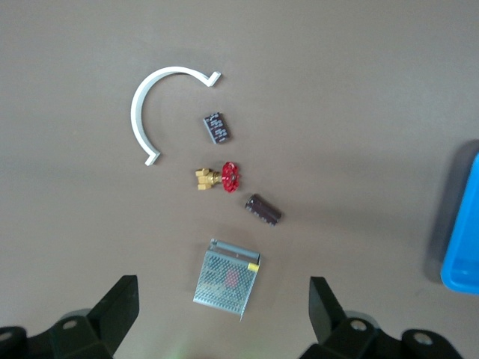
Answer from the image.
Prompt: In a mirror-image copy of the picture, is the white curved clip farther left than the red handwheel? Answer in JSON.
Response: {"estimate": "no"}

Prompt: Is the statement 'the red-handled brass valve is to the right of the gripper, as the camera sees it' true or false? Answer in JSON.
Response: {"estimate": "false"}

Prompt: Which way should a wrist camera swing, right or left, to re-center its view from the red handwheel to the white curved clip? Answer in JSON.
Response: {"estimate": "left"}

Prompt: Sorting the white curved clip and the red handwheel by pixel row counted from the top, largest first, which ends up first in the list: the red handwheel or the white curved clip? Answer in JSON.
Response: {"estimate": "the red handwheel"}

